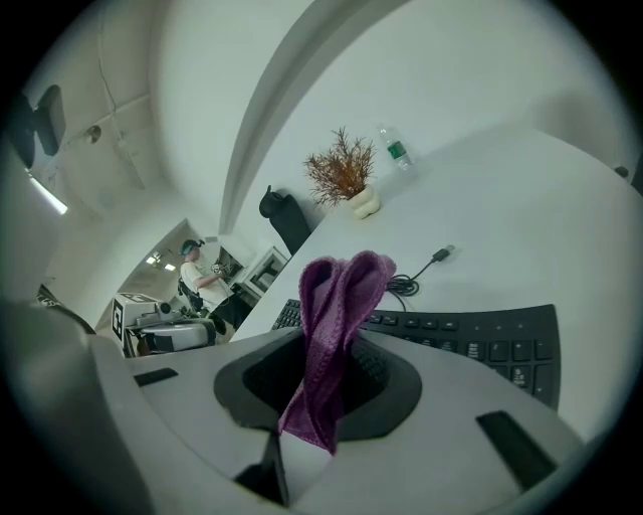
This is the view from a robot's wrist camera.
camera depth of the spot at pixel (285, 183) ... 1007 millimetres
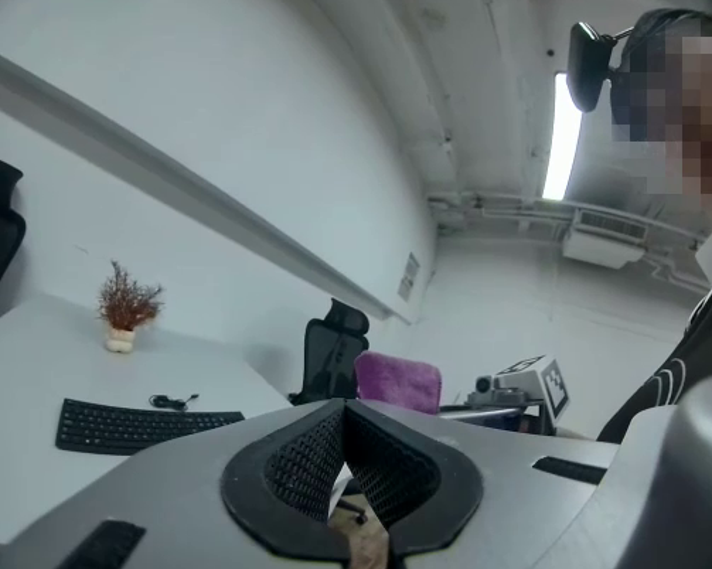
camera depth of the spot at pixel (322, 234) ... 1392 millimetres
